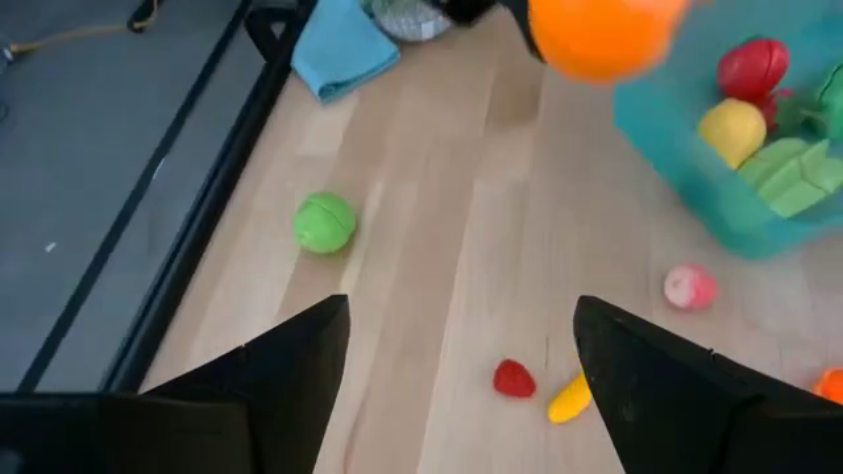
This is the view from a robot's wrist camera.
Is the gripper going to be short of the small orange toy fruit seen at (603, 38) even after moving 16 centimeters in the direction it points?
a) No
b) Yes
a)
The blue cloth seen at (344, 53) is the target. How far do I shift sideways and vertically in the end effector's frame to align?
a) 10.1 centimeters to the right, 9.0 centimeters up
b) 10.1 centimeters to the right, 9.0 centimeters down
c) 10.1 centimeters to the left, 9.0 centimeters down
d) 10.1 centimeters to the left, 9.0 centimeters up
d)
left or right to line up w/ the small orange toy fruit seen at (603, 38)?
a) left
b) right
b)
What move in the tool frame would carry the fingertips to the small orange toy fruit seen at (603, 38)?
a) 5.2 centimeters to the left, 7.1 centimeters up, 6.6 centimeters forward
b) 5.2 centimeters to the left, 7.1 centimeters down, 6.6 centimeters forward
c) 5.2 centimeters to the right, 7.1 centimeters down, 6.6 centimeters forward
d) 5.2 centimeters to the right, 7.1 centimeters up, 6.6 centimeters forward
d)
